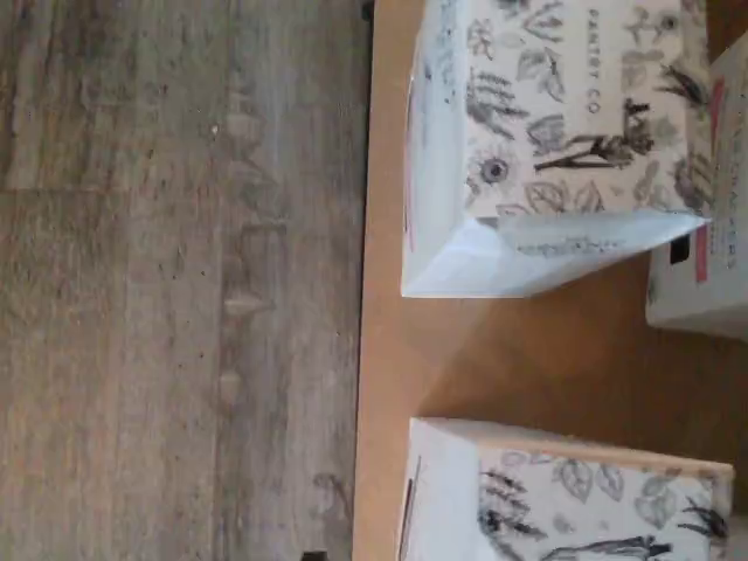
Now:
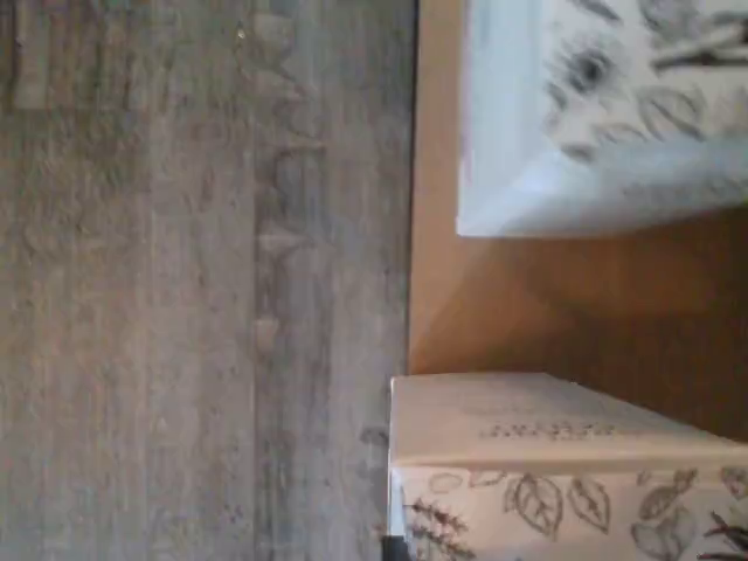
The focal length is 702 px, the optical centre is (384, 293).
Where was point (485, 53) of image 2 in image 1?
[424, 154]
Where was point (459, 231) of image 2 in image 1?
[403, 294]
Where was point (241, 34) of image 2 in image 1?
[215, 130]
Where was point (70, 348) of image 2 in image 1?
[46, 403]
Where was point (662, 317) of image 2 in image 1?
[568, 367]
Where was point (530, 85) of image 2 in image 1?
[456, 178]
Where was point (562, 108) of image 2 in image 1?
[477, 194]
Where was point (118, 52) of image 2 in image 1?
[104, 141]
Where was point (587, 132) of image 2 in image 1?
[493, 209]
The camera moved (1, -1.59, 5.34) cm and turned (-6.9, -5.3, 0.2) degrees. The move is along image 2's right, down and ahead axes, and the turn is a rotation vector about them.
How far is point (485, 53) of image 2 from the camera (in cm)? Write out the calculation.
Same point in image 1: (424, 154)
Lens distortion: small
Without the rotation = (424, 154) rotated by (6.9, 5.3, -0.2) degrees = (491, 61)
Shift in y = 61 - 53 = 8 px, too small to triangulate
Estimated depth ≈ 19.2 cm
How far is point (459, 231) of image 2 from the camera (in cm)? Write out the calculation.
Same point in image 1: (403, 294)
Lens distortion: small
Without the rotation = (403, 294) rotated by (6.9, 5.3, -0.2) degrees = (469, 209)
Shift in y = 209 - 231 = -22 px
Pixels from centre = 209 - 293 = -84 px
Depth = (focal length × move down - pixels from centre × move ahead) / shift = (702 × (-1.59) - (-84) × 5.34) / (-22) = (-1116.18 - (-448.56)) / (-22) = -667.62 / (-22) = 30.3 cm
